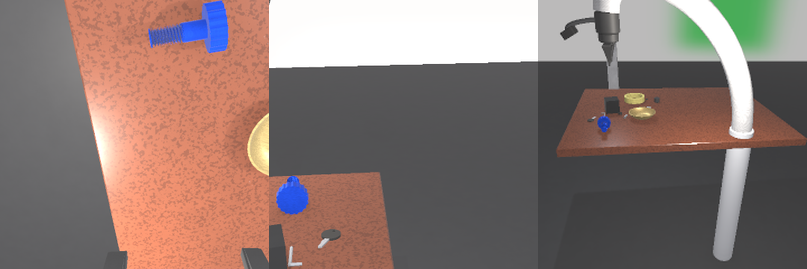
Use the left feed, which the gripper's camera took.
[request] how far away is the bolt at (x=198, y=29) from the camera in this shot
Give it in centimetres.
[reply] 28.5 cm
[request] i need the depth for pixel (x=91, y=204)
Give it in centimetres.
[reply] 130.9 cm
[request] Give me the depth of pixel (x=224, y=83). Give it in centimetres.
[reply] 34.6 cm
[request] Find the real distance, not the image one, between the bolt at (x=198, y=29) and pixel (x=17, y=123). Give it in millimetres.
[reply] 964 mm
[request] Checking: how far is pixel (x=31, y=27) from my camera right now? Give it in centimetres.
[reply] 93.9 cm
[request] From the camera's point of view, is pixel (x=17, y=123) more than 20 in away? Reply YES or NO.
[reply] YES
